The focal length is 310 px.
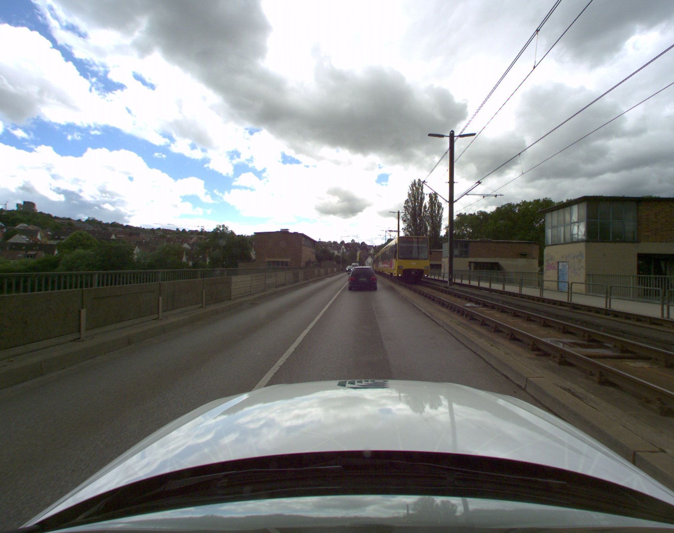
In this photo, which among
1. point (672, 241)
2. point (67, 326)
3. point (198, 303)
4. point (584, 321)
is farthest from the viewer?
point (672, 241)

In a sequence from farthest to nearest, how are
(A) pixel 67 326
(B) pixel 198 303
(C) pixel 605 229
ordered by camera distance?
(C) pixel 605 229 → (B) pixel 198 303 → (A) pixel 67 326

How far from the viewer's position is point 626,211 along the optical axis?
1612 cm

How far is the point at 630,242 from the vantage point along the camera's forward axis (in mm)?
16031

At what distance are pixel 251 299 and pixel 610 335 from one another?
451 inches

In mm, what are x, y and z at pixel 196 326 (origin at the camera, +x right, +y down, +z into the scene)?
(-3647, 1553, 8453)

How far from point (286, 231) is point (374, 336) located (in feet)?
242

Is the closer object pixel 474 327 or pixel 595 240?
pixel 474 327

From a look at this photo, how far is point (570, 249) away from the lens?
1760 centimetres

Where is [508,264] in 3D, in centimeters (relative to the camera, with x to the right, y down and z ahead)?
(2453, -21, 4274)

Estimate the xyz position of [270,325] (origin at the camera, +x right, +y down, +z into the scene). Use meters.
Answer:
(-1.70, 1.52, 8.27)

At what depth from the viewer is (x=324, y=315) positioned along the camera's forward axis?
31.6 feet

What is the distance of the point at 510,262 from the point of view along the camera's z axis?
140 feet

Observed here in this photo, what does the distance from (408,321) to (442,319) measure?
3.50 feet

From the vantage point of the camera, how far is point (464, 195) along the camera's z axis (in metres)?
18.6

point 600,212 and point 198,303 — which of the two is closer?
point 198,303

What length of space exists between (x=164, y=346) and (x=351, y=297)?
31.9 feet

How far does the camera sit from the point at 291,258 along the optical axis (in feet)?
242

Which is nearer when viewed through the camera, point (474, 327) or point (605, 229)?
point (474, 327)

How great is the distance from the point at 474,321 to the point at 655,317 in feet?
21.8

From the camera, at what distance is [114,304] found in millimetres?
6677

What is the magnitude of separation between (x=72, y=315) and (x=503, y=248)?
46.8m

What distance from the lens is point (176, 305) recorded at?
872 centimetres
